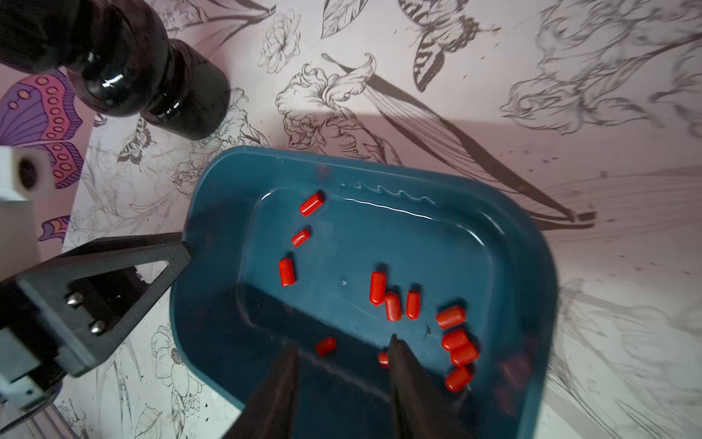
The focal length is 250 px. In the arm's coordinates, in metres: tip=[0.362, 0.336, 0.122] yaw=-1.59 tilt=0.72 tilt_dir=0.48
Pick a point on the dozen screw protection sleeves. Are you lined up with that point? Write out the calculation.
Dozen screw protection sleeves: pixel (393, 306)
Spot straight below the gripper: (397, 308)
Gap right in the picture ≈ -0.002 m
Gap up in the picture ≈ 0.002 m
Picture right, in the arm's axes = (cos(yaw), sin(yaw)) = (cos(-1.59), sin(-1.59)) = (-0.019, -1.000)
Picture up, in the arm's axes = (-sin(yaw), cos(yaw)) = (1.000, -0.019)
Move = gap right * picture right + gap up * picture up = -0.002 * (-0.019, -1.000) + 0.002 * (1.000, -0.019) = (0.002, 0.002) m
Target = tip + move = (0.362, 0.336) + (0.002, 0.002) = (0.364, 0.338) m
Length of the move = sqrt(0.002^2 + 0.002^2) = 0.003 m
Lined up (within 0.02 m)? 0.003 < 0.02, so yes
